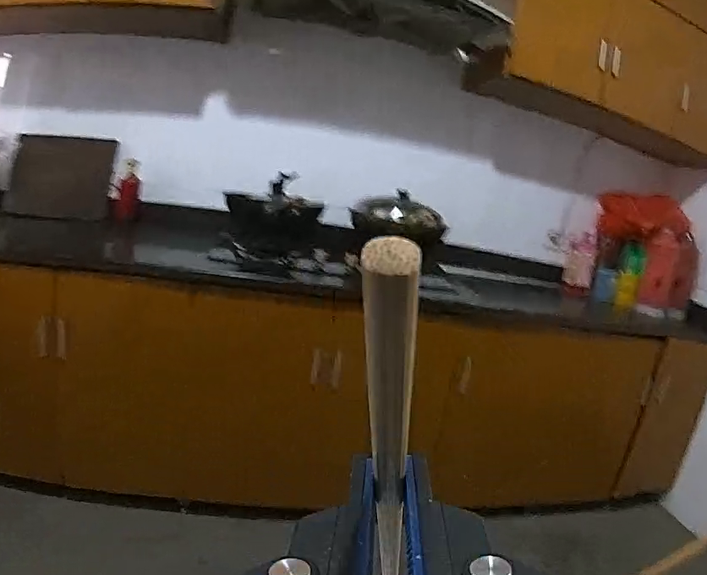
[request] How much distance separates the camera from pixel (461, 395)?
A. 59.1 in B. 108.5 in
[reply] A.
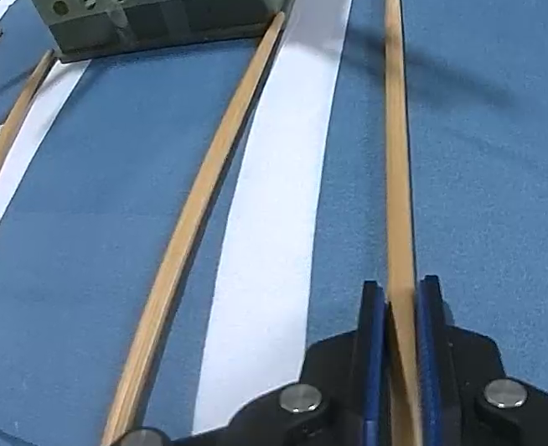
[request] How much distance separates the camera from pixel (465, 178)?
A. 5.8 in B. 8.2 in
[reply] A.
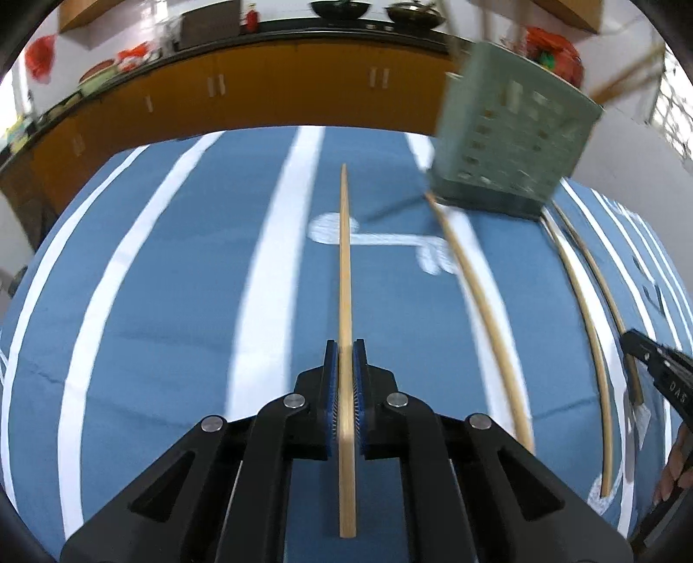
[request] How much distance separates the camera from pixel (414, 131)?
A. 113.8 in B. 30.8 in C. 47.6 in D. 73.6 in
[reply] C.
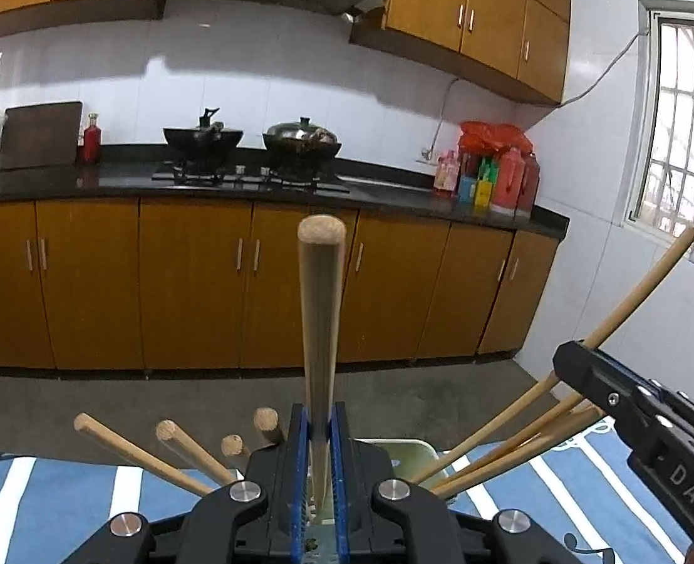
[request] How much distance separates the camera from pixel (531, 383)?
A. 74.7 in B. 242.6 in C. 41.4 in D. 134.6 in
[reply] A.
